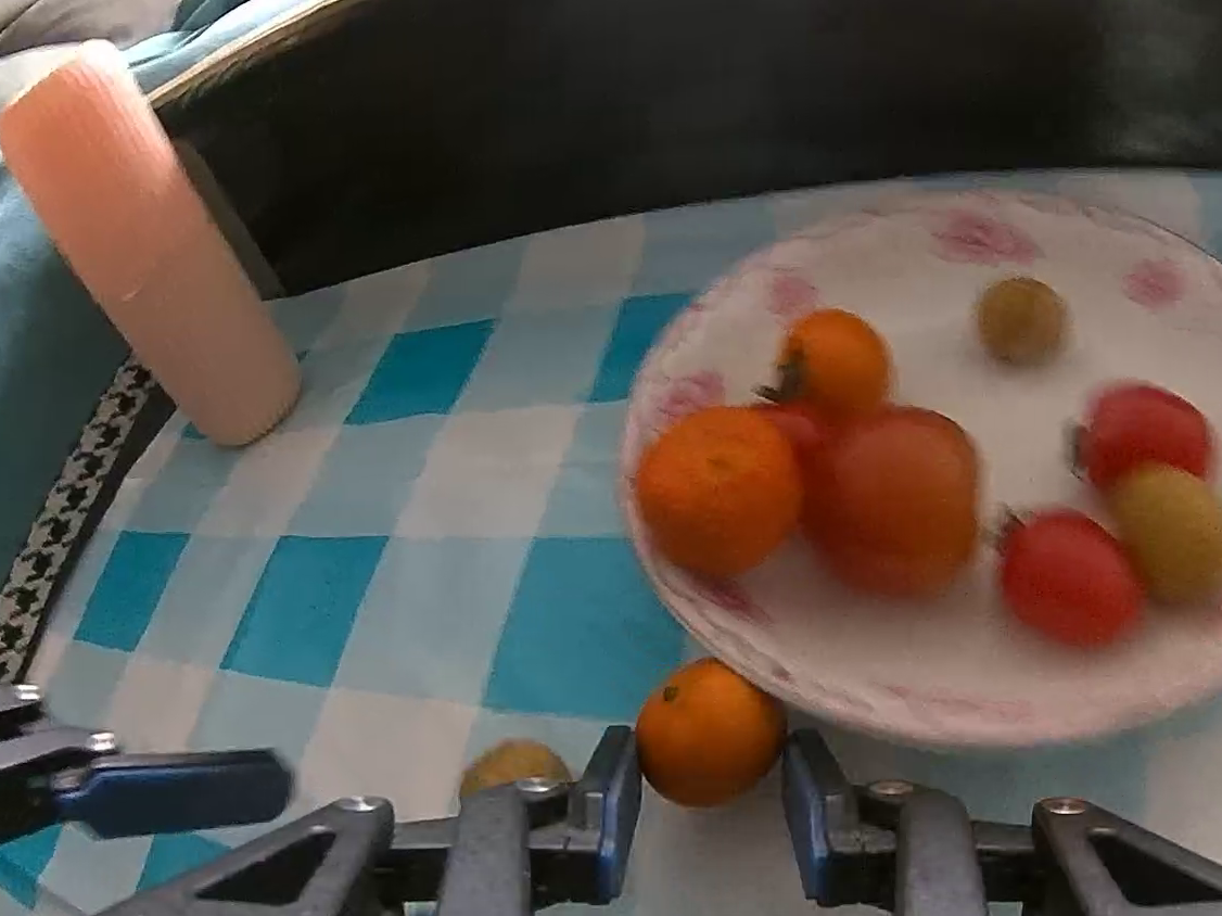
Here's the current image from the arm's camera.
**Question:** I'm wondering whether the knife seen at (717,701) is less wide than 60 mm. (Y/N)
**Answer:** This photo doesn't show any knife.

